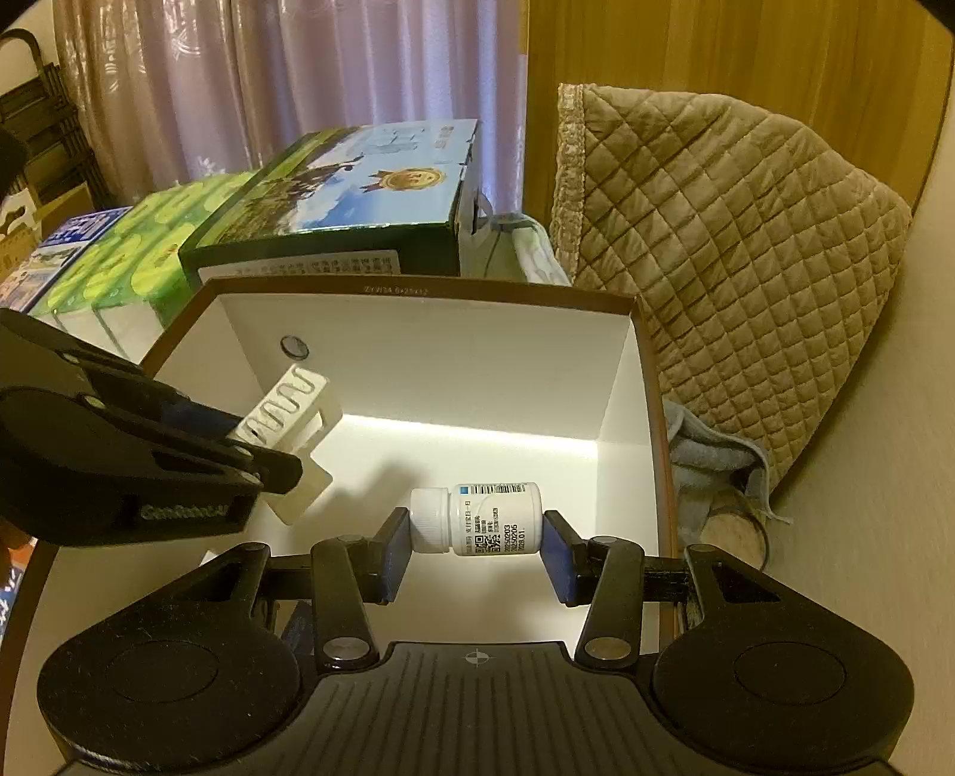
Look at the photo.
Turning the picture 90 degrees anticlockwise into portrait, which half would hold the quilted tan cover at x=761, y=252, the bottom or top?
Top.
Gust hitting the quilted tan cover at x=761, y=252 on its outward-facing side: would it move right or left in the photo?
Left.
